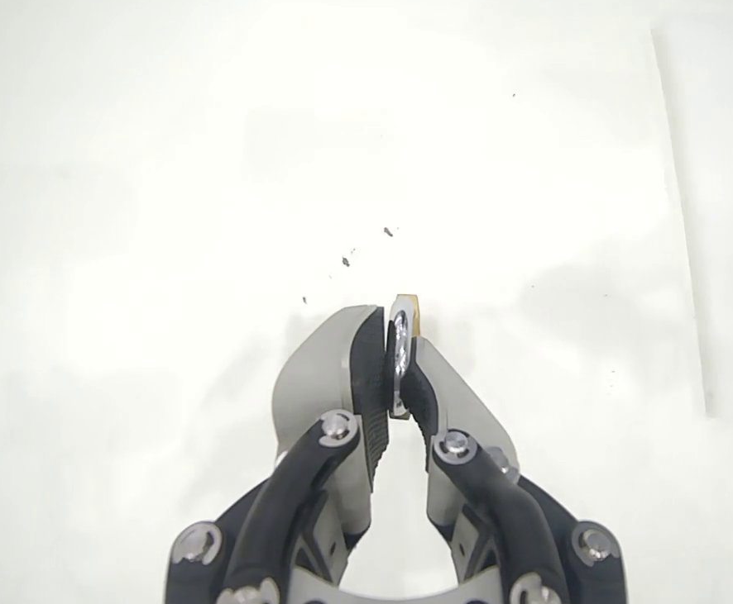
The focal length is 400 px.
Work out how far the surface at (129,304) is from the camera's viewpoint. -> Approximately 19.0 cm.
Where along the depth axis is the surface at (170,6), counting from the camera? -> Approximately 19.5 cm.
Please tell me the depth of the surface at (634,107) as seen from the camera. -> Approximately 18.9 cm.
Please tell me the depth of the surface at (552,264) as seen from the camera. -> Approximately 18.7 cm.
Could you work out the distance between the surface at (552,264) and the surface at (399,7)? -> Approximately 14.0 cm.
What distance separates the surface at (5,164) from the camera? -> Approximately 19.3 cm.
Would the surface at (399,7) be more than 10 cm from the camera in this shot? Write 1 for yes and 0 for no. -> 1
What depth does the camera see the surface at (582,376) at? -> Approximately 18.4 cm.
